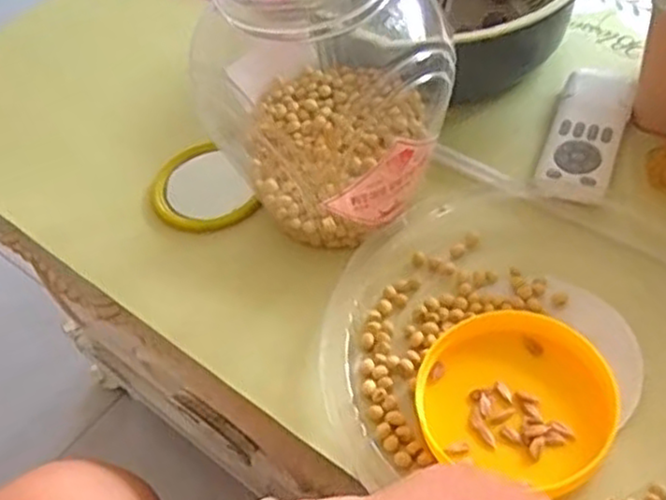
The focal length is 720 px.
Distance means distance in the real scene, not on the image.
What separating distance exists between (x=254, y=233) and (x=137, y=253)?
0.080 metres

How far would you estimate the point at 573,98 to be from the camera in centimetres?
51.7

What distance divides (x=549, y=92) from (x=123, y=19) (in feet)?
1.160

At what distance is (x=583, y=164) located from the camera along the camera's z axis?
474mm

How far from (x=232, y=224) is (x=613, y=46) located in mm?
338

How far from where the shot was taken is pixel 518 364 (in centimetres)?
39.4

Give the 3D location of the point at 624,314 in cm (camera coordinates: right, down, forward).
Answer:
(16.8, 3.7, 41.4)

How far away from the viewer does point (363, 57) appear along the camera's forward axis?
1.575ft

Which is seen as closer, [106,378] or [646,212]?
[646,212]

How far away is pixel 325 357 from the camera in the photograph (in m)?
0.415

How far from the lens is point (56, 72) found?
1.962 feet

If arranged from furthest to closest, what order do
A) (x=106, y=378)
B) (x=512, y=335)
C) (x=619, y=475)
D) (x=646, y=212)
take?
(x=106, y=378)
(x=646, y=212)
(x=512, y=335)
(x=619, y=475)

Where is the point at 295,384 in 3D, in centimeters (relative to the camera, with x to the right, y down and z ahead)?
(-2.1, 7.6, 41.3)

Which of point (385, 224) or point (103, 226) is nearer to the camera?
point (385, 224)

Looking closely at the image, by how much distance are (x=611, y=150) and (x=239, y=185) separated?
269mm

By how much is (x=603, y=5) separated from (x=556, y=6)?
158 mm

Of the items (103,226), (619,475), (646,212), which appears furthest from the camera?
(103,226)

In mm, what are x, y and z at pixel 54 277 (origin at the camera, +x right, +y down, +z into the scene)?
(-211, 20, 552)

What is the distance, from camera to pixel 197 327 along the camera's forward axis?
0.455 metres

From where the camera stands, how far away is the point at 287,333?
17.17 inches

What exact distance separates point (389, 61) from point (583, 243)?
0.569 ft

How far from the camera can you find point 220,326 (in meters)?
0.455

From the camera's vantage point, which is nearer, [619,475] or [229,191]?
[619,475]
